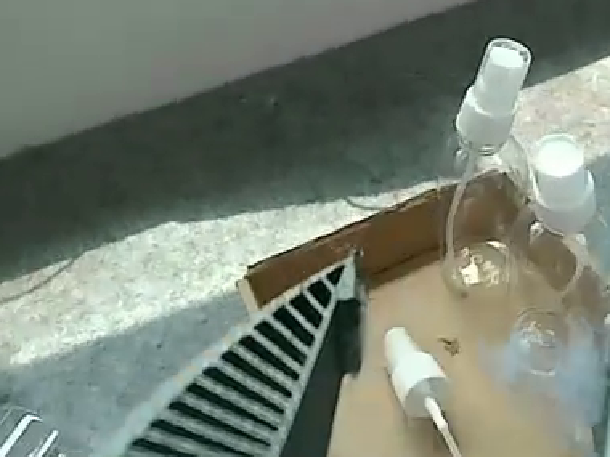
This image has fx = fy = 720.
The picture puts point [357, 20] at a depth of 51.2 cm.
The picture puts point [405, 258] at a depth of 38.7 cm.
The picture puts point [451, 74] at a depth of 48.5 cm.
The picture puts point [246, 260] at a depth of 40.9 cm.
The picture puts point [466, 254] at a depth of 38.0 cm.
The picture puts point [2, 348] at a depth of 39.7 cm.
